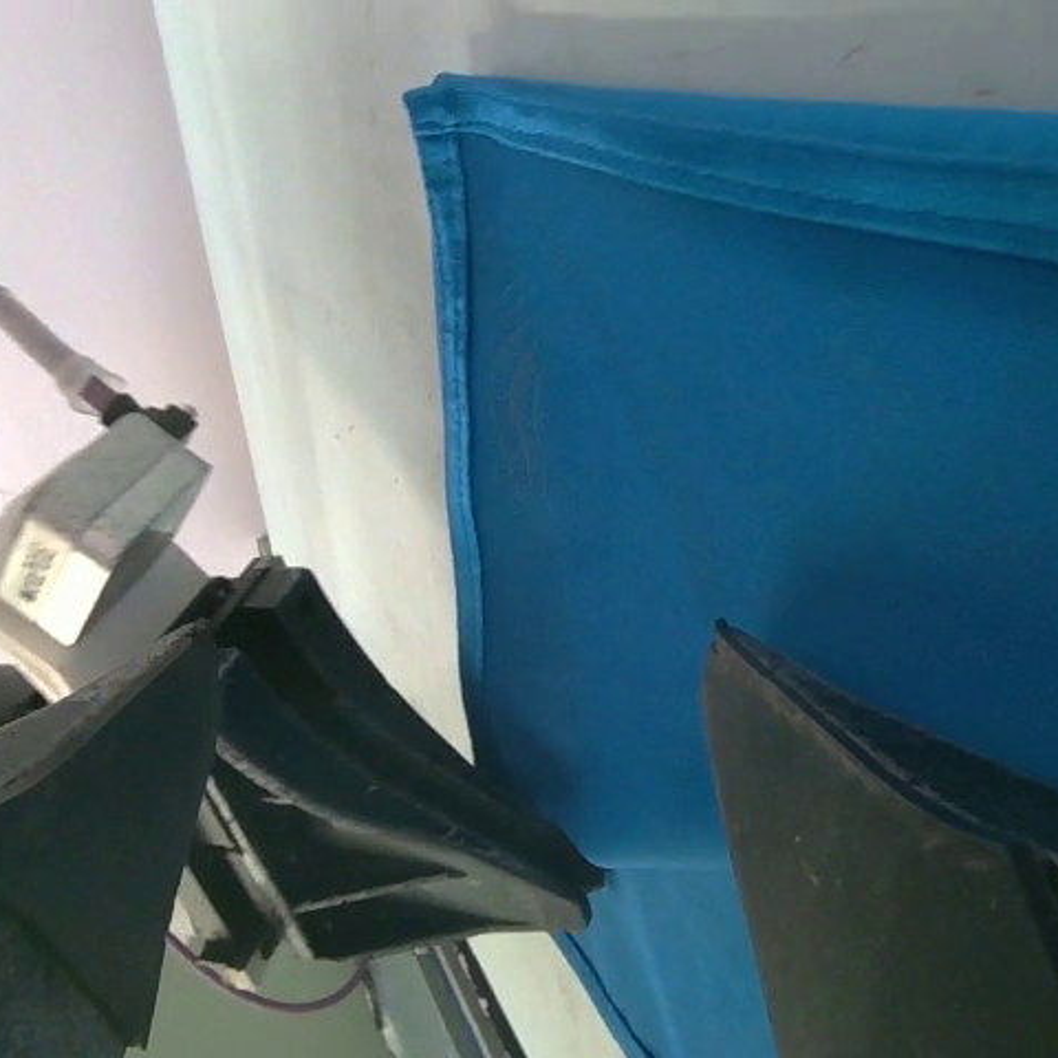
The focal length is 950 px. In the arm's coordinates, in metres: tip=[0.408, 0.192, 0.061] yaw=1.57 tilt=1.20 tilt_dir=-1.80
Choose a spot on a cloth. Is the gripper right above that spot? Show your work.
Cloth: pixel (918, 375)
Going straight down, the gripper lands at: (710, 564)
Error right in the image ≈ 0.027 m
Error up in the image ≈ 0.052 m
Image right, in the arm's axes = (cos(yaw), sin(yaw)) = (cos(1.57), sin(1.57)) = (0.001, 1.000)
Image up, in the arm's axes = (-sin(yaw), cos(yaw)) = (-1.000, 0.001)
Move = error right × image right + error up × image up = 0.027 × (0.001, 1.000) + 0.052 × (-1.000, 0.001) = (-0.052, 0.027) m
Target = tip + move = (0.408, 0.192) + (-0.052, 0.027) = (0.356, 0.219) m
Length of the move = √((-0.052)² + 0.027²) = 0.059 m
Lined up (within 0.02 m)? 0.059 ≥ 0.02, so no
